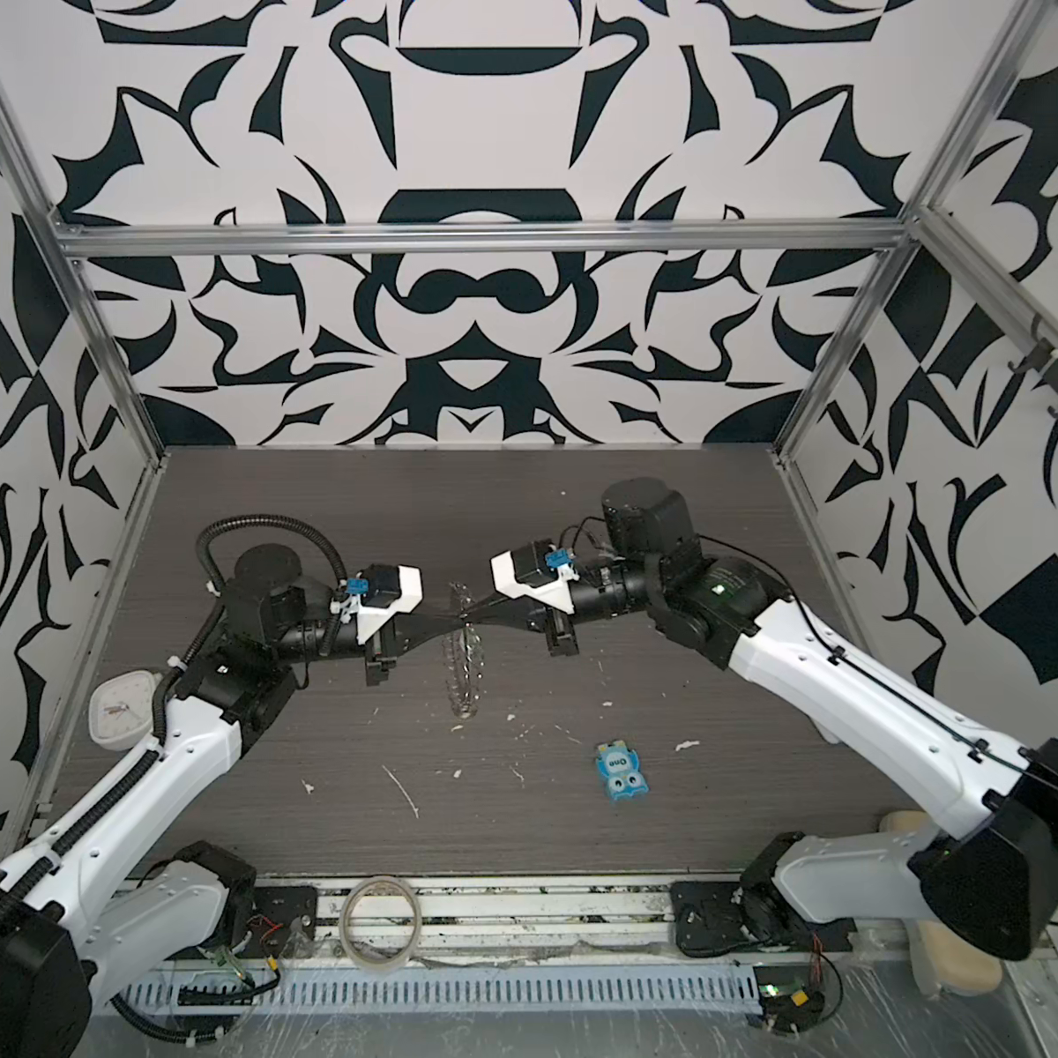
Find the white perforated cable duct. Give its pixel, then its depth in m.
(300, 988), 0.717 m
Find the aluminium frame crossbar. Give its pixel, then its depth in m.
(67, 237), 0.928 m
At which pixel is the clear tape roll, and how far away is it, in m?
(374, 965), 0.714 m
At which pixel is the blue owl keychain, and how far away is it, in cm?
(620, 767), 85.0 cm
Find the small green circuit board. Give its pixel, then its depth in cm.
(784, 993), 72.3 cm
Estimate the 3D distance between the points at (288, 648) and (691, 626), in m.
0.355
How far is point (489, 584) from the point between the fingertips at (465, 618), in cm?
10.5
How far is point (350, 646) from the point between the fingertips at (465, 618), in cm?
11.5
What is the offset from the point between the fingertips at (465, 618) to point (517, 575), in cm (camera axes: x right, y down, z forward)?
4.0, -5.2, -10.6
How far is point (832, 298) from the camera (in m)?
1.045
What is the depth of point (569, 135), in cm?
85.9
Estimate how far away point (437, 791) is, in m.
0.853
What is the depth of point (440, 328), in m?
1.080
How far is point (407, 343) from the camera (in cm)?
110.3
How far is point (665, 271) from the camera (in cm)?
101.0
